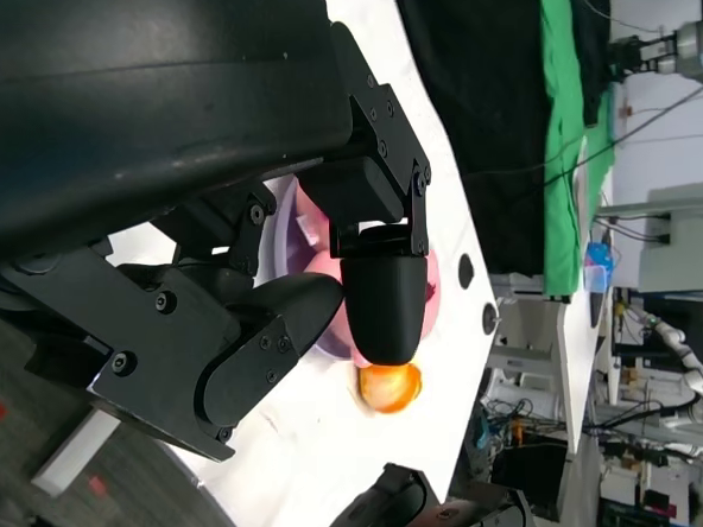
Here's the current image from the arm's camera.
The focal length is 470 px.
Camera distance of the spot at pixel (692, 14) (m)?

1.35

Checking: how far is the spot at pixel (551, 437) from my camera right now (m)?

2.58

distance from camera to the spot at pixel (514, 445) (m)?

2.62

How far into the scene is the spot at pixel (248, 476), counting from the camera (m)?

0.37

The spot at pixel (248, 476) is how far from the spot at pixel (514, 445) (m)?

2.62

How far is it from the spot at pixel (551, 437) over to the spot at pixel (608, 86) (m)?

2.04

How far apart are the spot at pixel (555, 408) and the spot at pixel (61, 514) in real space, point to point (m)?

2.25

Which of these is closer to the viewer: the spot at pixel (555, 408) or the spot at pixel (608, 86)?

spot at pixel (608, 86)

